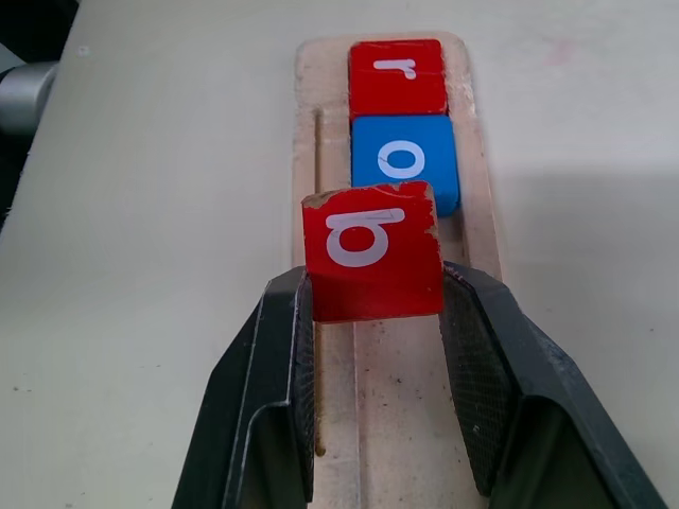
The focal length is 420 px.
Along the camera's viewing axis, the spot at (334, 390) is 112 millimetres out.
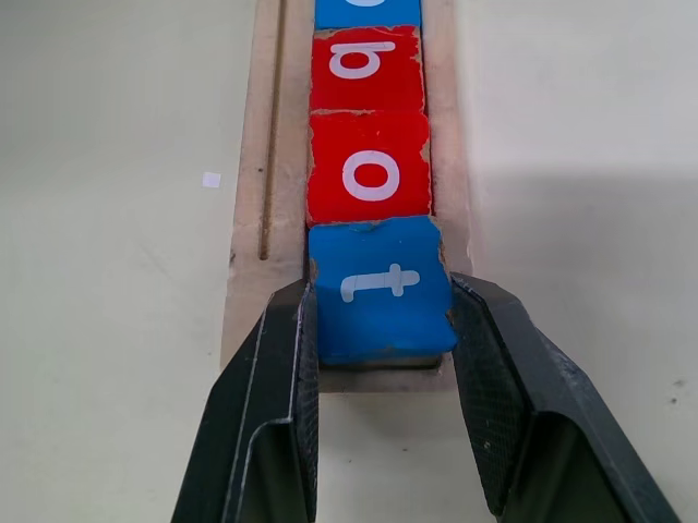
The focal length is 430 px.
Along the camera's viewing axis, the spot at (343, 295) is 93 millimetres out.
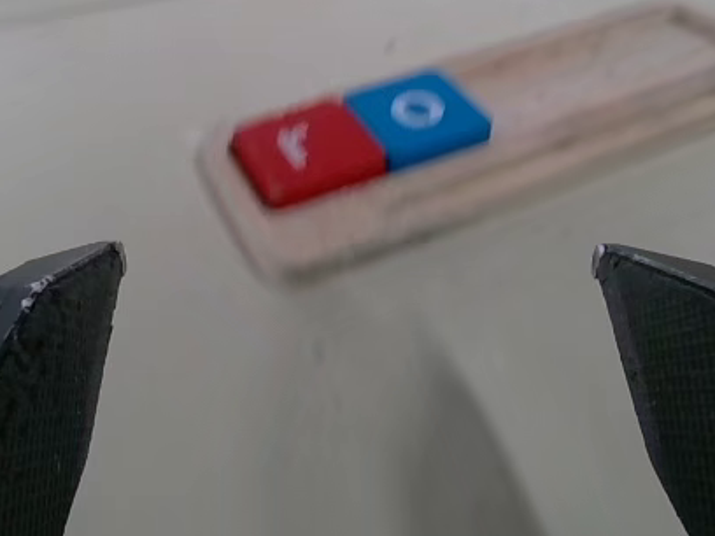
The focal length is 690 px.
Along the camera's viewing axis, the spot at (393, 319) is 143 millimetres out.
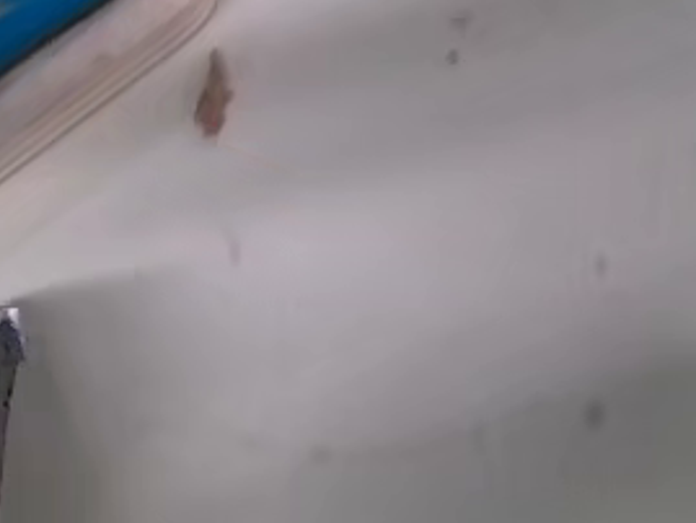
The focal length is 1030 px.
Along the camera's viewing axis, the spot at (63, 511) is 99 millimetres out.
